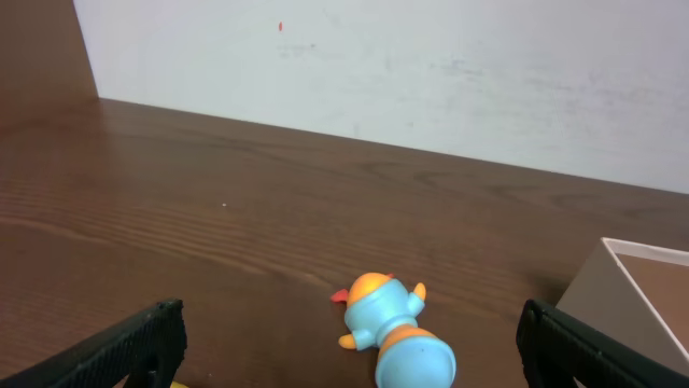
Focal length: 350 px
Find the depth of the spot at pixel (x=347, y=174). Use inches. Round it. about 20 in
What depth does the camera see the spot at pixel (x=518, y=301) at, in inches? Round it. about 13 in
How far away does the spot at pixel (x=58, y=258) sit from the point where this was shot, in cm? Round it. about 31 cm
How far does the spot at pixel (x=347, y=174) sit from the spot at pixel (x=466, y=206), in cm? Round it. about 17 cm
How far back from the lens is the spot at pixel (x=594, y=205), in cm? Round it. about 52 cm
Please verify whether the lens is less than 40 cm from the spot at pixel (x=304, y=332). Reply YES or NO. YES
